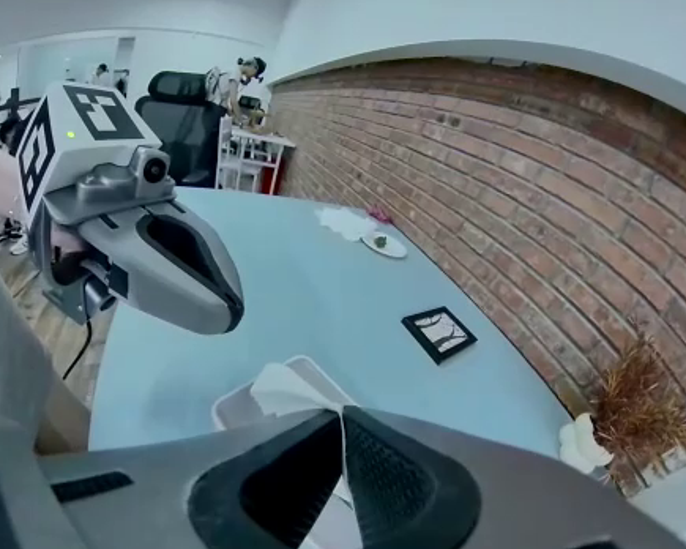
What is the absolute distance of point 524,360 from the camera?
0.489 m

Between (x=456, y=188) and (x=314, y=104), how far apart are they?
1.711 metres

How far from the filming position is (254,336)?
32.7 centimetres

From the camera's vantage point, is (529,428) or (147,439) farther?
(529,428)

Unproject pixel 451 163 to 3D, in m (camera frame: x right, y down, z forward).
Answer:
(0.356, -0.370, 0.713)

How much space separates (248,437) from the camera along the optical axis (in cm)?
6.5

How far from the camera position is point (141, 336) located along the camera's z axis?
0.259 m

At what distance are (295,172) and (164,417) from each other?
223.8 cm

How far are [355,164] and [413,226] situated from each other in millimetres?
580

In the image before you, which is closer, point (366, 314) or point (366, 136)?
point (366, 314)

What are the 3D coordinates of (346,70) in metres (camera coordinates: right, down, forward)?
(0.019, -1.368, 1.337)

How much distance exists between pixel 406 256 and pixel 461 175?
0.314m

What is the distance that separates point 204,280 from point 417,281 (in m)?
0.566

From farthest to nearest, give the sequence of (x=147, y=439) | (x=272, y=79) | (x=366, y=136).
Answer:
(x=272, y=79) > (x=366, y=136) > (x=147, y=439)

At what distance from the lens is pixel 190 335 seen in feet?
0.956

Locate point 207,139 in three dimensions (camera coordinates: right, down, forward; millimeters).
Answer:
(-764, -775, 1162)

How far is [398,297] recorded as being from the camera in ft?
1.736

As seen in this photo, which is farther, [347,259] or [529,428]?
[347,259]

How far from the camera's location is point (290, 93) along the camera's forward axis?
2485mm

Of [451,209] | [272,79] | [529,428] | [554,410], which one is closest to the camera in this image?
[529,428]

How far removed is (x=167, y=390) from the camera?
222mm

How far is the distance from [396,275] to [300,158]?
5.975 ft

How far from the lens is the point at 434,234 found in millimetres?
779
